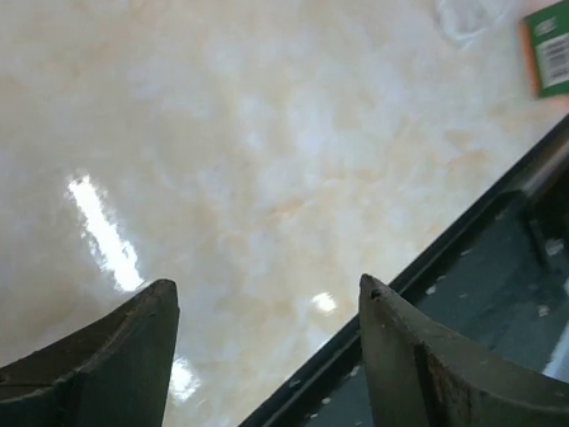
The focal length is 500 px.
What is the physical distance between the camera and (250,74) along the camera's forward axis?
0.222 metres

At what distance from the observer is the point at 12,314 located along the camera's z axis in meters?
0.146

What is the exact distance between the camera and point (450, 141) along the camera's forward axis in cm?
32.6

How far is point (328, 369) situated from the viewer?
0.753ft

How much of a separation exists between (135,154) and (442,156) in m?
0.206

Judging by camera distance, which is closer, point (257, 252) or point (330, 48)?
point (257, 252)

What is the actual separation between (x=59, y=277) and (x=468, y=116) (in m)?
0.288

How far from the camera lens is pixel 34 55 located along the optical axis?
0.161m

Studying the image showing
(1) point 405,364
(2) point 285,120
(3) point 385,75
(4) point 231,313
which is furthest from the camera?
(3) point 385,75

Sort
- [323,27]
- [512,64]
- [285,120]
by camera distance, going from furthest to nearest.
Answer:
1. [512,64]
2. [323,27]
3. [285,120]

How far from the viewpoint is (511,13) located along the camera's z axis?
1.367ft

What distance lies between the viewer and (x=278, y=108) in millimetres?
230

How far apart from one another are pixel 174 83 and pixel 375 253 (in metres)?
0.134

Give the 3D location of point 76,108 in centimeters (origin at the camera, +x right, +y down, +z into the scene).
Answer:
(-7.1, -3.6, 16.8)

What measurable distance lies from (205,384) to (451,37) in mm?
284

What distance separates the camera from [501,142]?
372 millimetres

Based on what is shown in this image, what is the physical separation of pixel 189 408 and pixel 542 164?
0.354 meters

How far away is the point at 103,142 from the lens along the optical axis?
172 millimetres

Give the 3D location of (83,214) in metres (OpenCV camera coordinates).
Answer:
(-0.068, 0.000, 0.164)

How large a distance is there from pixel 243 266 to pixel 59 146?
0.084 meters

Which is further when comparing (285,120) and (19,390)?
(285,120)

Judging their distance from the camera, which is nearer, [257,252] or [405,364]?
[405,364]

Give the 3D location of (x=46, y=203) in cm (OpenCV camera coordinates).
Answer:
(-7.7, -0.3, 15.7)
